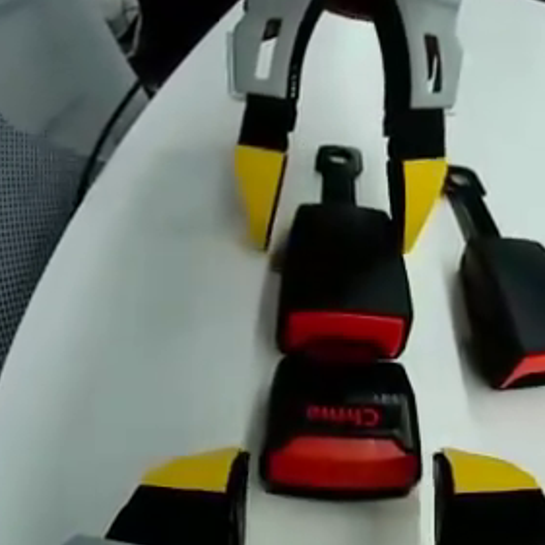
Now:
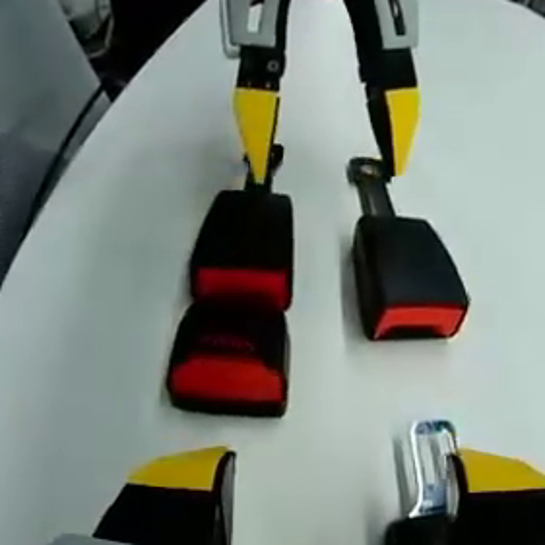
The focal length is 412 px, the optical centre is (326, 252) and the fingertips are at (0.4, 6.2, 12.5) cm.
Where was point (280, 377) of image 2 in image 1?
[415, 455]
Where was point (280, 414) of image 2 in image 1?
[407, 492]
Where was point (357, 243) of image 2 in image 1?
[470, 272]
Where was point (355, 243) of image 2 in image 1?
[466, 271]
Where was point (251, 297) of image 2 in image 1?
[357, 348]
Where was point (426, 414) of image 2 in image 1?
out of view
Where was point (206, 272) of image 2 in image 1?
[298, 317]
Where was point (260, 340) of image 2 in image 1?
[385, 407]
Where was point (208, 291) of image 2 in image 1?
[301, 342]
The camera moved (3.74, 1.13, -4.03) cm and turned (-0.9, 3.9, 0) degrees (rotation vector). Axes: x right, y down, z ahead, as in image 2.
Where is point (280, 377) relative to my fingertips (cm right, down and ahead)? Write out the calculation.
Same point in image 1: (415, 455)
Lens distortion: too large to triangulate
Depth by eye ≈ 15.6 cm
Right of the camera ≈ -1.8 cm
Down from the camera ≈ 4.9 cm
From the fingertips = (right, down, depth) - fingertips = (-1.8, 4.9, 15.6) - (0.4, 6.2, 12.5) = (-2.2, -1.3, 3.1) cm
Between the fingers? no
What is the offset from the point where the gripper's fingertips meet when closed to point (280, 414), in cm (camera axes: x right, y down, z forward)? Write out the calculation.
Same point in image 1: (407, 492)
Lens distortion: too large to triangulate
Depth by eye ≈ 16.3 cm
Right of the camera ≈ -1.9 cm
Down from the camera ≈ 6.8 cm
From the fingertips = (right, down, depth) - fingertips = (-1.9, 6.8, 16.3) - (0.4, 6.2, 12.5) = (-2.3, 0.6, 3.8) cm
Between the fingers? no
